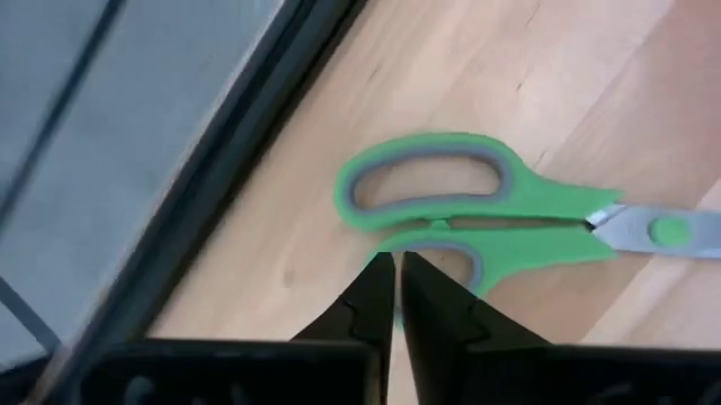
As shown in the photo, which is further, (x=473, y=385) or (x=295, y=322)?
(x=295, y=322)

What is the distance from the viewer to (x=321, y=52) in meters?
0.152

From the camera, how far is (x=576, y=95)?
135mm

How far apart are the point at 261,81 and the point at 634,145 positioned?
14.4cm

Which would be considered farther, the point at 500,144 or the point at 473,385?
the point at 500,144

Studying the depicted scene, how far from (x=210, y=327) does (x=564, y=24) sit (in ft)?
0.648

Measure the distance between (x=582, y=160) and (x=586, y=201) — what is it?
16 mm

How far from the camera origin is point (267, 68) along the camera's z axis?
0.149 metres

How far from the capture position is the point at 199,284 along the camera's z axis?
172 mm

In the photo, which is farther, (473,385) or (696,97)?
(696,97)

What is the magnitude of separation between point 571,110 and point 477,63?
40 mm

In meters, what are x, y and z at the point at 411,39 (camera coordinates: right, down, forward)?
(0.020, -0.069, 0.150)

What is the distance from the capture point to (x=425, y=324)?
7.7 centimetres

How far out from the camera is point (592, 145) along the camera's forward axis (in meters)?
0.133

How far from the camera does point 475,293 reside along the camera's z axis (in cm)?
13.7

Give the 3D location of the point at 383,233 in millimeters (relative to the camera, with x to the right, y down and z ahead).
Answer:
(8, 11, 151)

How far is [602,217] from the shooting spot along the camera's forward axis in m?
0.128
